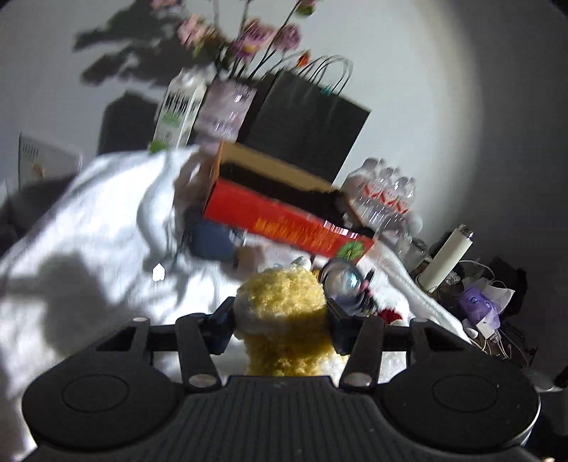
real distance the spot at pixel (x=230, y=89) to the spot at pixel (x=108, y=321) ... 21.8 inches
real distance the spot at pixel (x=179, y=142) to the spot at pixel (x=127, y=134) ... 12.0 inches
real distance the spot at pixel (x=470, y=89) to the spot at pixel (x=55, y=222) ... 43.5 inches
